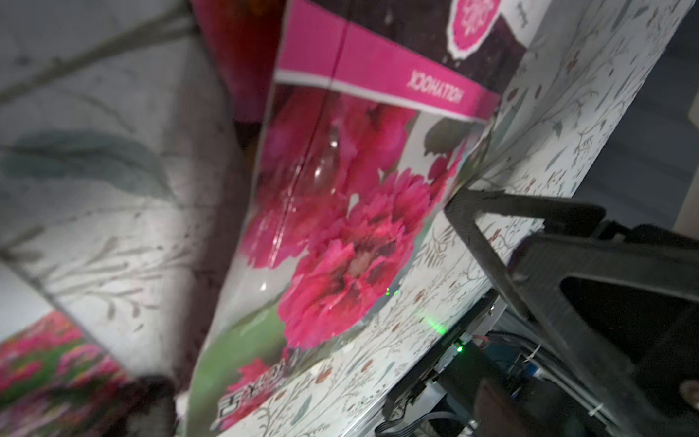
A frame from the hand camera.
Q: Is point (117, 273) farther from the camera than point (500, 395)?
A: No
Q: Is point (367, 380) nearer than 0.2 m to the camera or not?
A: No
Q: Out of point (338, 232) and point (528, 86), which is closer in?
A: Point (338, 232)
